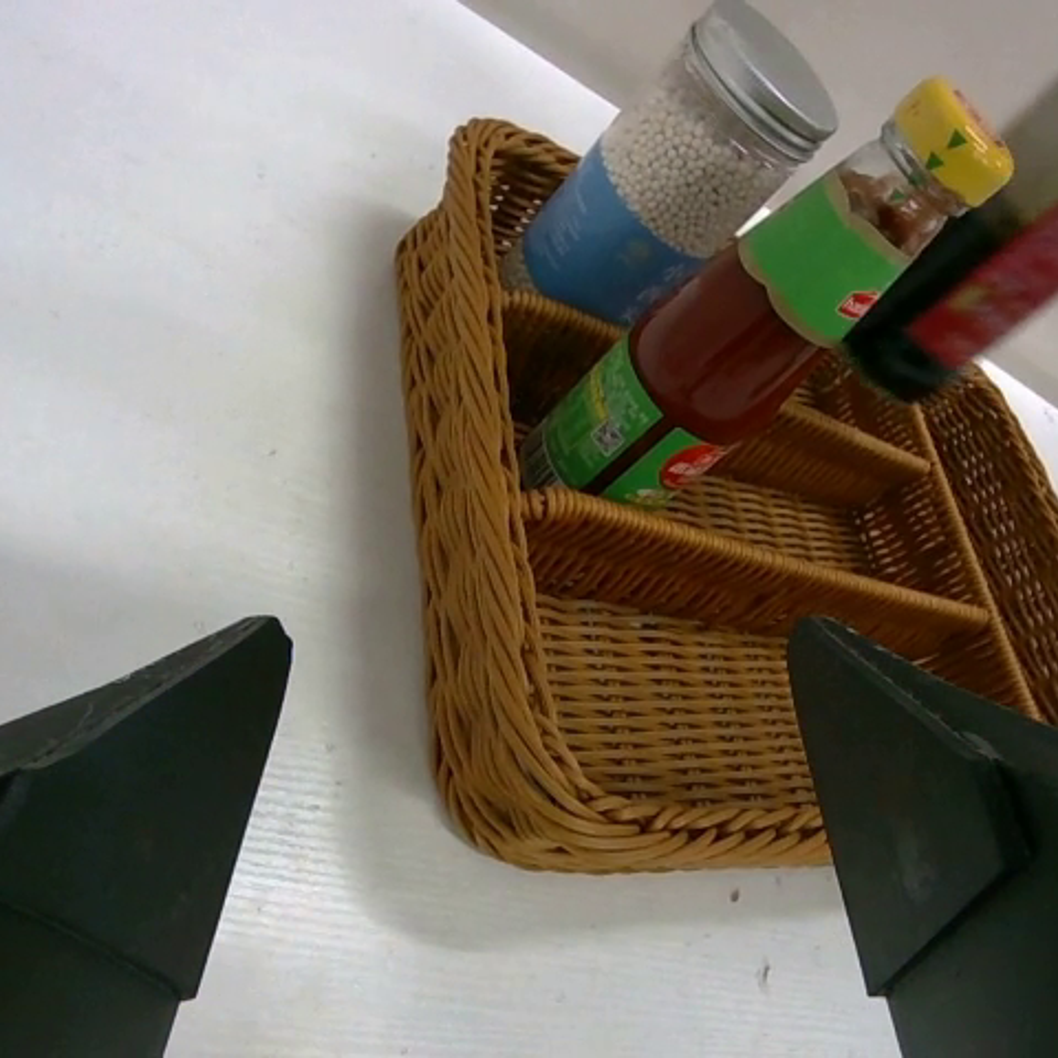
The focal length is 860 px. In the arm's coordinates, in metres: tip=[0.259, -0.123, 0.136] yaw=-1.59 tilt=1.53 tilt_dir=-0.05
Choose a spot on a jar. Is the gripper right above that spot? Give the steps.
Jar: pixel (737, 111)
Spot straight below the gripper: (279, 830)
Gap right in the image ≈ 0.050 m
Gap up in the image ≈ 0.190 m
Image right, in the arm's axes = (cos(yaw), sin(yaw)) = (cos(-1.59), sin(-1.59)) = (-0.019, -1.000)
Image up, in the arm's axes = (-sin(yaw), cos(yaw)) = (1.000, -0.019)
Move = gap right × image right + gap up × image up = 0.050 × (-0.019, -1.000) + 0.190 × (1.000, -0.019) = (0.189, -0.054) m
Goal = tip + move = (0.259, -0.123) + (0.189, -0.054) = (0.448, -0.177) m
Length of the move = √(0.189² + (-0.054)²) = 0.197 m
Lined up (within 0.02 m)? 0.197 ≥ 0.02, so no
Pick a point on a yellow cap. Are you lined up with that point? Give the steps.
Yellow cap: pixel (957, 144)
Spot straight below the gripper: (279, 830)
Gap right in the image ≈ 0.070 m
Gap up in the image ≈ 0.123 m
Image right, in the arm's axes = (cos(yaw), sin(yaw)) = (cos(-1.59), sin(-1.59)) = (-0.019, -1.000)
Image up, in the arm's axes = (-sin(yaw), cos(yaw)) = (1.000, -0.019)
Move = gap right × image right + gap up × image up = 0.070 × (-0.019, -1.000) + 0.123 × (1.000, -0.019) = (0.122, -0.072) m
Goal = tip + move = (0.259, -0.123) + (0.122, -0.072) = (0.381, -0.195) m
Length of the move = √(0.122² + (-0.072)²) = 0.142 m
Lined up (within 0.02 m)? 0.142 ≥ 0.02, so no
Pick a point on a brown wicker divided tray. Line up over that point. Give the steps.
Brown wicker divided tray: pixel (609, 682)
Spot straight below the gripper: (279, 830)
Gap right in the image ≈ 0.104 m
Gap up in the image ≈ 0.069 m
Image right, in the arm's axes = (cos(yaw), sin(yaw)) = (cos(-1.59), sin(-1.59)) = (-0.019, -1.000)
Image up, in the arm's axes = (-sin(yaw), cos(yaw)) = (1.000, -0.019)
Move = gap right × image right + gap up × image up = 0.104 × (-0.019, -1.000) + 0.069 × (1.000, -0.019) = (0.067, -0.105) m
Goal = tip + move = (0.259, -0.123) + (0.067, -0.105) = (0.326, -0.228) m
Length of the move = √(0.067² + (-0.105)²) = 0.125 m
Lined up already (within 0.02 m)? 0.125 ≥ 0.02, so no
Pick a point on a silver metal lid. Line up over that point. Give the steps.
Silver metal lid: pixel (750, 65)
Spot straight below the gripper: (279, 830)
Gap right in the image ≈ 0.047 m
Gap up in the image ≈ 0.197 m
Image right, in the arm's axes = (cos(yaw), sin(yaw)) = (cos(-1.59), sin(-1.59)) = (-0.019, -1.000)
Image up, in the arm's axes = (-sin(yaw), cos(yaw)) = (1.000, -0.019)
Move = gap right × image right + gap up × image up = 0.047 × (-0.019, -1.000) + 0.197 × (1.000, -0.019) = (0.196, -0.051) m
Goal = tip + move = (0.259, -0.123) + (0.196, -0.051) = (0.455, -0.174) m
Length of the move = √(0.196² + (-0.051)²) = 0.203 m
Lined up already (within 0.02 m)? 0.203 ≥ 0.02, so no
